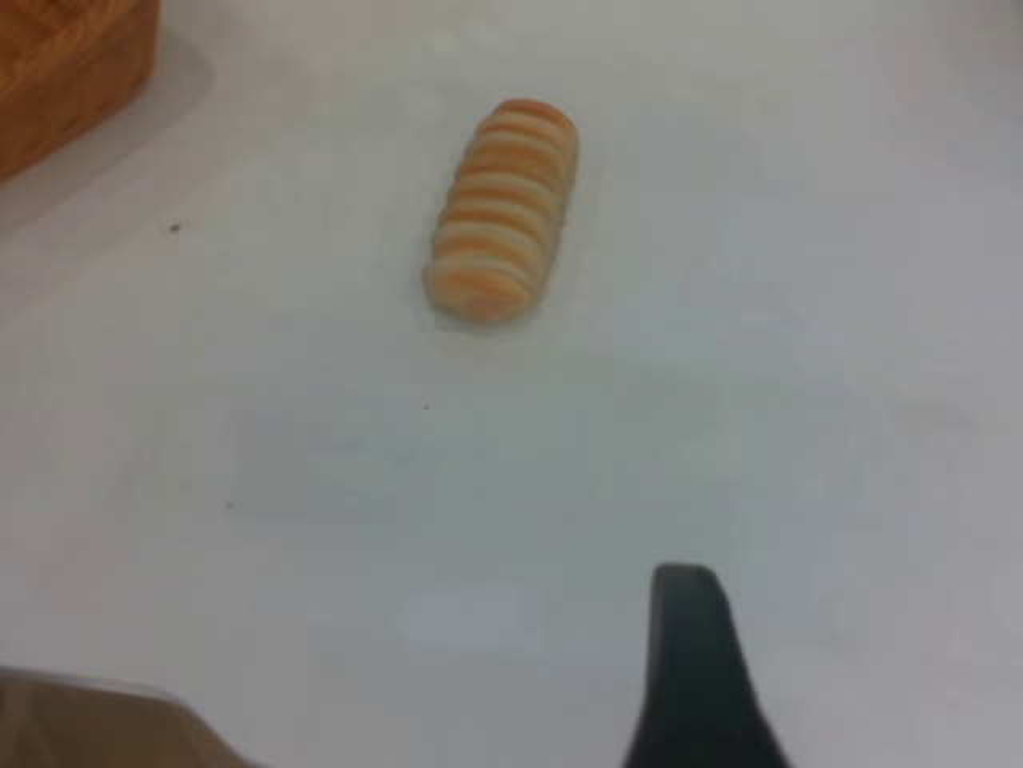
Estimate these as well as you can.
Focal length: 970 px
What's your best estimate of how long the bread at 501,210 is? Report lengths in m. Just the number.
0.127
Before I pick it up, is the bread at 501,210 wider than 0.1m? Answer yes or no.
no
how far away is the basket at 66,72 from the camera in this shot
Report lengths in m. Just the number.
0.499
